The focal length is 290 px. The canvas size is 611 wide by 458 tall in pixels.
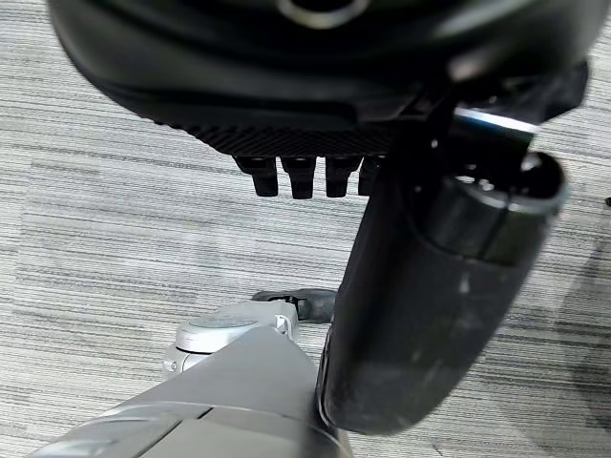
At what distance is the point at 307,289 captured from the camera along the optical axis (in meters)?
0.576

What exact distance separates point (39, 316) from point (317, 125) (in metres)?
0.753

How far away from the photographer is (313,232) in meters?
0.585

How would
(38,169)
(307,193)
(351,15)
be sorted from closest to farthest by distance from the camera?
(351,15)
(307,193)
(38,169)

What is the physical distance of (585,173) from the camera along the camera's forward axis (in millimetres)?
603

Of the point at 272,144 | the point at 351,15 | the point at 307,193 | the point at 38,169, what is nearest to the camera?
the point at 351,15

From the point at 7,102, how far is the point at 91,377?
0.568m

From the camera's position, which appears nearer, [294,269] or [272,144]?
[272,144]

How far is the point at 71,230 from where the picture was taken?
1.853 ft

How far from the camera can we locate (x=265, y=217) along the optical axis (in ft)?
1.911

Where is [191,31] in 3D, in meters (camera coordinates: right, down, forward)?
(-0.021, -0.034, 0.048)

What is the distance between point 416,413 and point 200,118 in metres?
0.086

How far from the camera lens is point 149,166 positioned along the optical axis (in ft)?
1.888

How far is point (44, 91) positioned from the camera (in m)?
0.568

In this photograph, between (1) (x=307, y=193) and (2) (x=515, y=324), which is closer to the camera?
(1) (x=307, y=193)

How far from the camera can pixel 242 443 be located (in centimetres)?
8.7

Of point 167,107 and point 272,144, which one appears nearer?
point 167,107

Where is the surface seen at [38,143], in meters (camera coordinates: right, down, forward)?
(-0.552, -0.188, 0.565)

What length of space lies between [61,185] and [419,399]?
740mm

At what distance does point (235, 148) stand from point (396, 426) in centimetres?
9.0

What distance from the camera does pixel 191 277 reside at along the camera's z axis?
572mm

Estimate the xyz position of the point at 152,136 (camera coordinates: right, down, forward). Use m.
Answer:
(-0.333, -0.203, 0.577)

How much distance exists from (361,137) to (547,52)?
3.9 cm
